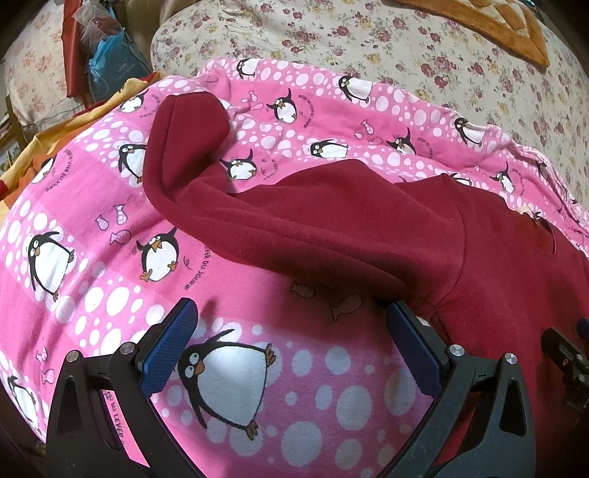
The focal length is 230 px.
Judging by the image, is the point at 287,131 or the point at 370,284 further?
the point at 287,131

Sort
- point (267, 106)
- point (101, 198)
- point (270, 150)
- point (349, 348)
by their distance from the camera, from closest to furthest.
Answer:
1. point (349, 348)
2. point (101, 198)
3. point (270, 150)
4. point (267, 106)

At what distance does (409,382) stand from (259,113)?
1.175 feet

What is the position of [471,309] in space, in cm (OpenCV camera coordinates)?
(9.7, 3.7, 8.9)

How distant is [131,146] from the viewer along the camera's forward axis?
0.178m

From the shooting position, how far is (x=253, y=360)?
0.314 feet

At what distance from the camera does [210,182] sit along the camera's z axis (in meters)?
0.174

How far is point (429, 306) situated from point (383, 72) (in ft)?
1.175

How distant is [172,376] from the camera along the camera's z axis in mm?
91

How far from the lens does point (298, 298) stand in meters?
0.121

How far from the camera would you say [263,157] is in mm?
264

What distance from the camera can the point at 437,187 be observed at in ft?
0.622

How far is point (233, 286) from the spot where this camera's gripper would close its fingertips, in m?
0.036

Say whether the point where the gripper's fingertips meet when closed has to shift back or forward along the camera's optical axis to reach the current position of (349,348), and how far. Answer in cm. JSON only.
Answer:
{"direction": "back", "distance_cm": 2.9}

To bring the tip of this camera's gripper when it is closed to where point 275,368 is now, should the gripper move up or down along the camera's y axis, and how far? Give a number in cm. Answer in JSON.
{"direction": "down", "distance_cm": 2.4}

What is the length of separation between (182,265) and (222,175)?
0.111m

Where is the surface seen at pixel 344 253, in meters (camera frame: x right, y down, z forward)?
(0.025, 0.006, 0.106)

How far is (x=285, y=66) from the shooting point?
27.9 centimetres

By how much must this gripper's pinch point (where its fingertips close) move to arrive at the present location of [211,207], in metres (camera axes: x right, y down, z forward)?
(-0.051, -0.056, 0.006)

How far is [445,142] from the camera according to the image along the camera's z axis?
0.250m

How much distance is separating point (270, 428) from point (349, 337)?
0.197ft

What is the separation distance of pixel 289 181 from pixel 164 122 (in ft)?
0.538

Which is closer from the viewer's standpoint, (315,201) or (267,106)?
(315,201)

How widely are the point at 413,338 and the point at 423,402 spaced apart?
1.64 inches

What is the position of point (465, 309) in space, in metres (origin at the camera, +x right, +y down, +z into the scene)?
(0.093, 0.037, 0.091)

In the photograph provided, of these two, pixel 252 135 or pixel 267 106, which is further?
pixel 267 106

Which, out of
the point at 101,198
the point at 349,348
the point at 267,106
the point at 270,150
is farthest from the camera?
the point at 267,106
